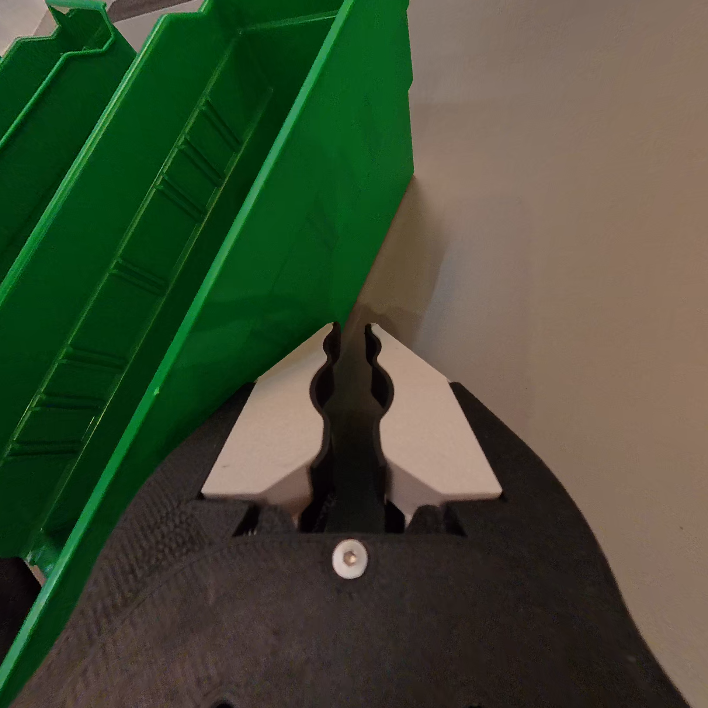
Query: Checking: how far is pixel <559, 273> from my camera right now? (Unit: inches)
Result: 6 inches
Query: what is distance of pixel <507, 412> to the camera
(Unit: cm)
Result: 14 centimeters
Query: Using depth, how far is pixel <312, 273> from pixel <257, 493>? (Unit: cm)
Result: 9 centimeters
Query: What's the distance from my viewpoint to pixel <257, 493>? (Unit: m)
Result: 0.06 meters
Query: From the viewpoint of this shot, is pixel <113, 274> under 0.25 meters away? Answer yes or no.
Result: yes
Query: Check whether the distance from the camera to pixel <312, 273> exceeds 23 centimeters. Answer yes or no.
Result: no
